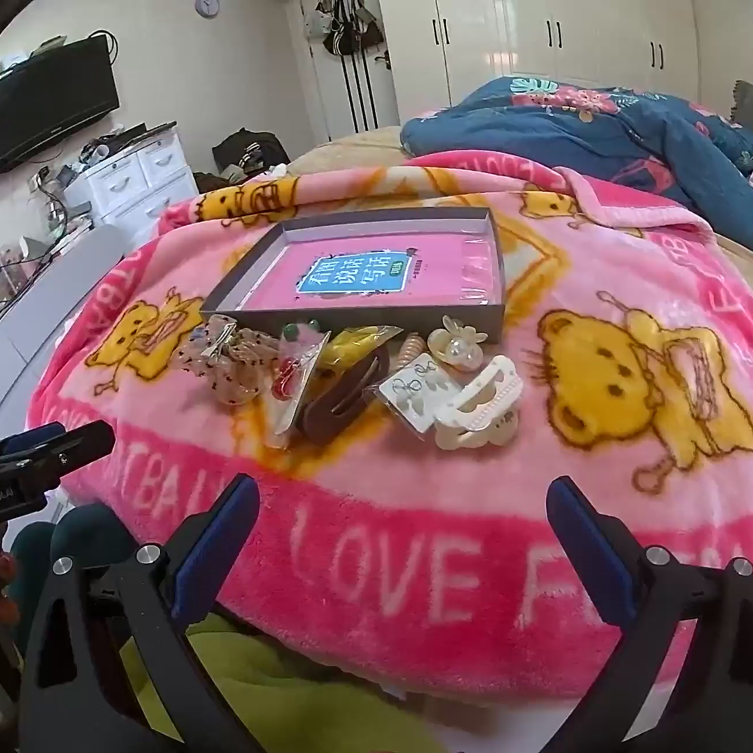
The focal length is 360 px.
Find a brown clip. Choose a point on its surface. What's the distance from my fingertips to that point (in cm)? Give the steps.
Where the fingertips would meet: pixel (406, 479), depth ≈ 12.9 cm
Brown clip: pixel (333, 411), depth ≈ 24.6 cm
Ahead = object depth - fingertip depth = 24.6 - 12.9 = 11.7 cm
Right of the fingertips ≈ -5.0 cm
Down from the fingertips ≈ -1.5 cm
Total distance = sqrt(ahead^2 + right^2 + down^2) = sqrt(11.7^2 + (-5.0)^2 + (-1.5)^2) = 12.8 cm
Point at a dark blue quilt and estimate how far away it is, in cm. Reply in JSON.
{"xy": [665, 145], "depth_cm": 41.5}
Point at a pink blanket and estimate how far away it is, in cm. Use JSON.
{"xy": [394, 558], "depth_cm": 18.6}
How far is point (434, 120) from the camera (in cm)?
69.9
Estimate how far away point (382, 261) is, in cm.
40.6
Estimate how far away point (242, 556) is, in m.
0.198
